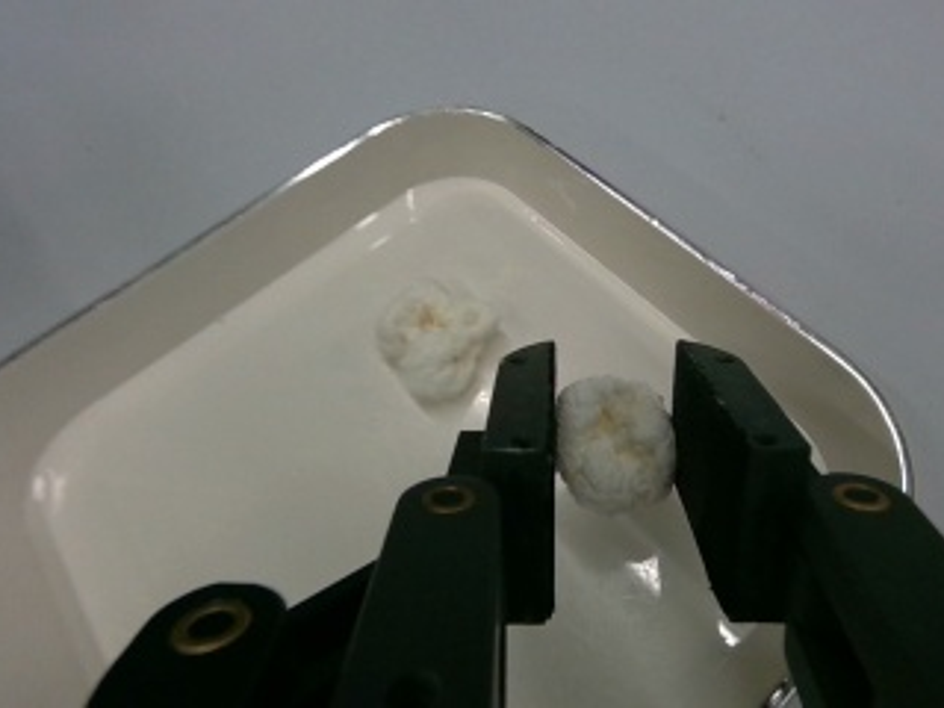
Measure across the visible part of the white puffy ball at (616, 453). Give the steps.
Actual size ≈ 2.0 cm
Opposite edges: (616, 379), (616, 511)
Size in pixels = 511 − 379 = 132 px
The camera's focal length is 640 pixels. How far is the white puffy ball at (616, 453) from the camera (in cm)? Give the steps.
Distance = focal length × actual size / size in pixels = 640 × 2.0 / 132 = 9.7 cm
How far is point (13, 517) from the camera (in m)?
0.134
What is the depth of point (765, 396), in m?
0.082
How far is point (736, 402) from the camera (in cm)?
8.0
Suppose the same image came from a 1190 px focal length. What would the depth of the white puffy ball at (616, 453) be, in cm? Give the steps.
Distance = focal length × actual size / size in pixels = 1190 × 2.0 / 132 = 18.0 cm
